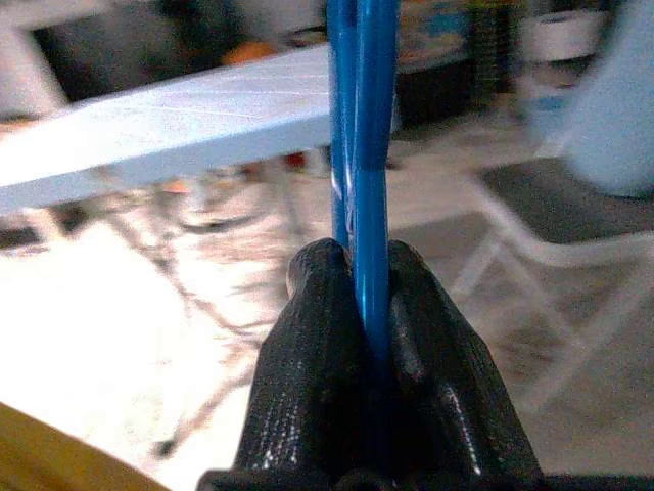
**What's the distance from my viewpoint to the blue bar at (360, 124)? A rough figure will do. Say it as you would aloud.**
Seven centimetres.

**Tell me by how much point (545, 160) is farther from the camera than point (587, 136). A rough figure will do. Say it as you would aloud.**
Twelve centimetres.

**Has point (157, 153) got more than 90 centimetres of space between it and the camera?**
No.

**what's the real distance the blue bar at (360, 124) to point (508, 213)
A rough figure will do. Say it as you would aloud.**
Eighty centimetres.

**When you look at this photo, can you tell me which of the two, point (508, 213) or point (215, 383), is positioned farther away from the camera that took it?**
Point (215, 383).

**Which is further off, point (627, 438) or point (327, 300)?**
Point (627, 438).

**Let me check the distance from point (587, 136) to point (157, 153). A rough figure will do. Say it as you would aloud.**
Seventy-seven centimetres.

